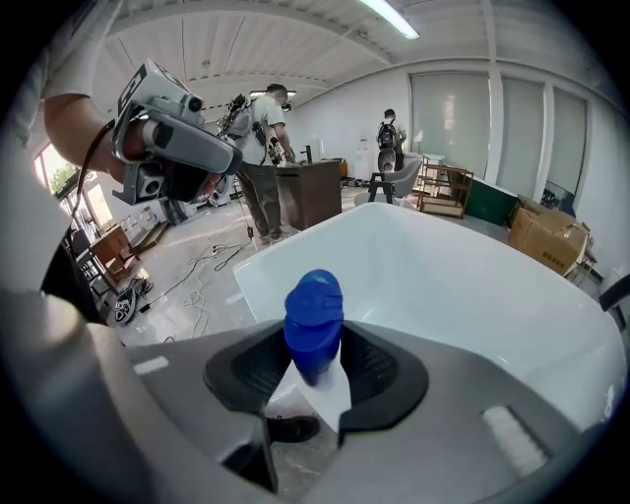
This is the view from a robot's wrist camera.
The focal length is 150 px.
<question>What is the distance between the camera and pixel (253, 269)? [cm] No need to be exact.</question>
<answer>41 cm.</answer>
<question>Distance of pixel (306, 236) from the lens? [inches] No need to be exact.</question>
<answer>21 in.</answer>
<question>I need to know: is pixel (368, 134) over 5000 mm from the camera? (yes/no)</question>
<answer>No.</answer>
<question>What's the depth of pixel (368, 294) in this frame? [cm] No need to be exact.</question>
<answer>78 cm.</answer>
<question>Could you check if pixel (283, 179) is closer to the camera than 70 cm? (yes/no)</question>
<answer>No.</answer>
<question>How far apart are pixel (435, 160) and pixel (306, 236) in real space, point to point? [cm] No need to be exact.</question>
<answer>281 cm.</answer>
